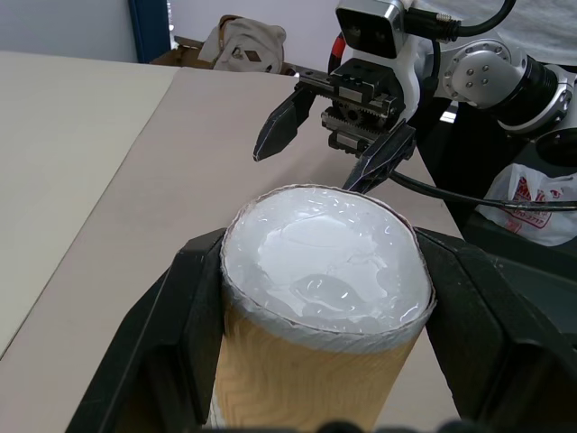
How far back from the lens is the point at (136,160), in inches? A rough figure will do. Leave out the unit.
17
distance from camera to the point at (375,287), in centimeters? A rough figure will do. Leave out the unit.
8
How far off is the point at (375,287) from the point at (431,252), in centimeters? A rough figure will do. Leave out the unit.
2
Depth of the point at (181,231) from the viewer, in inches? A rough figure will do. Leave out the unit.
14
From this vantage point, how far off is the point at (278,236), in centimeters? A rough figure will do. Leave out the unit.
9
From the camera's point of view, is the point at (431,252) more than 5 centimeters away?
Yes
